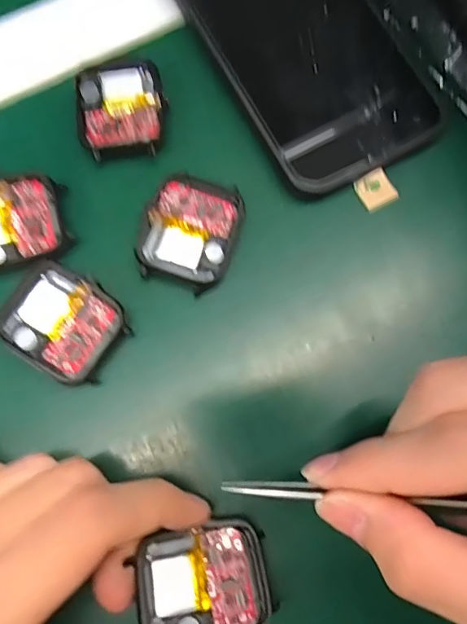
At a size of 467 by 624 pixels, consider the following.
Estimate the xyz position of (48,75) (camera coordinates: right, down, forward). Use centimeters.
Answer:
(-8.7, -11.1, 23.1)

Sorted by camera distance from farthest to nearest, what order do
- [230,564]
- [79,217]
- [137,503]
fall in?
1. [79,217]
2. [230,564]
3. [137,503]

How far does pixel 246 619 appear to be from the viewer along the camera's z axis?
0.534 feet

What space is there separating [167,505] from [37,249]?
0.368ft

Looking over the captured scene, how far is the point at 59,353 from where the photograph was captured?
0.187 metres

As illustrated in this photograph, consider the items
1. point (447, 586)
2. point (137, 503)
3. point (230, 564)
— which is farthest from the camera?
point (230, 564)

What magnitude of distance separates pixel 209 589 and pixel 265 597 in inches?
0.78

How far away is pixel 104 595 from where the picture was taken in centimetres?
16.3

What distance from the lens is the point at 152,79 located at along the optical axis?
218mm

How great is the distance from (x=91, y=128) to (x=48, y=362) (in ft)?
0.335

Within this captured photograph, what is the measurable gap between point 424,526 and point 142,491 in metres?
0.082

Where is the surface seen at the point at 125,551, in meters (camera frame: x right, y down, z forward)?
(-0.036, 0.081, 0.165)

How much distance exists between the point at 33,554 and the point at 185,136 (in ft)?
0.571

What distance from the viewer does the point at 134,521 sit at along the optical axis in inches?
5.61

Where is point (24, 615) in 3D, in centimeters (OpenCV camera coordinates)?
(-5.1, 7.3, 11.9)

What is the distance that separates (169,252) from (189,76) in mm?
89

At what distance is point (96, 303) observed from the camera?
191 mm

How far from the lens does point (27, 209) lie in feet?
0.657

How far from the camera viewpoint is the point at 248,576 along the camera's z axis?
0.169 metres

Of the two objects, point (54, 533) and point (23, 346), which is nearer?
point (54, 533)

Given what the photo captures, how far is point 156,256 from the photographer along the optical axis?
0.198 meters

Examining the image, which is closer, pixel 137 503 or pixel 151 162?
pixel 137 503

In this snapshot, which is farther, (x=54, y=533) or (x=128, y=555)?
(x=128, y=555)
